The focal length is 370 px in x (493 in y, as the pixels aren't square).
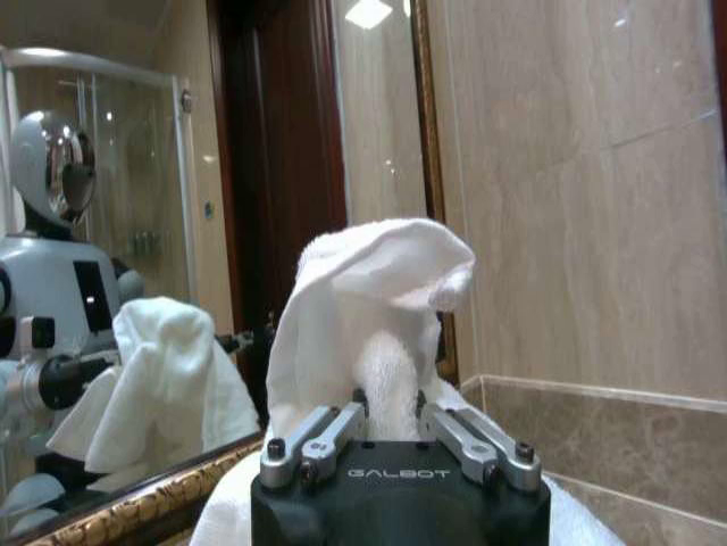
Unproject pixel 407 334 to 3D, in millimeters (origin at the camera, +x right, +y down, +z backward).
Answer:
(21, 24, -199)

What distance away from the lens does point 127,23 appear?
2103mm

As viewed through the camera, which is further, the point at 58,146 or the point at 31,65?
the point at 31,65

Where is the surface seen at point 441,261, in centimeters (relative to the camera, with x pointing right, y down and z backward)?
(4.0, -0.6, -20.5)

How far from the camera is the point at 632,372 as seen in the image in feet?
1.83

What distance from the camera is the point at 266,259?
1.51 meters

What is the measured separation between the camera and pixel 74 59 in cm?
165.7

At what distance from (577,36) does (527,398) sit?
46.3 cm

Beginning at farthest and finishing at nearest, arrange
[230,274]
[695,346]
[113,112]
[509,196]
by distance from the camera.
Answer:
[113,112] → [230,274] → [509,196] → [695,346]

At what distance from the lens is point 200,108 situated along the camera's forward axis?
1.73 metres

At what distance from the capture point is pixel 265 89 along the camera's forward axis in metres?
1.48

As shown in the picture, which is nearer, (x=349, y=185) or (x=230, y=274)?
(x=349, y=185)

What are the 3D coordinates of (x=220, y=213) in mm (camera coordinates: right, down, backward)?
(-635, -197, -1599)

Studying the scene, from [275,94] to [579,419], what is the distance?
1283mm

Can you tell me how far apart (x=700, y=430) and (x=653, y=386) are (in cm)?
6.2

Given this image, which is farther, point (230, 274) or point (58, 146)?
point (230, 274)

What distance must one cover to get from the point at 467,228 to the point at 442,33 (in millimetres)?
313

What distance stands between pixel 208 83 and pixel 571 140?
1.54 metres

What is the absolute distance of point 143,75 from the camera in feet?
6.16

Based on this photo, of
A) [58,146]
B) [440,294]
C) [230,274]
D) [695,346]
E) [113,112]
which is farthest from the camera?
[113,112]

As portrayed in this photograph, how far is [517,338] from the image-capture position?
68.9 centimetres

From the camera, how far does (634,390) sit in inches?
21.90

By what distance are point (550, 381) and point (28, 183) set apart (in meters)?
1.14
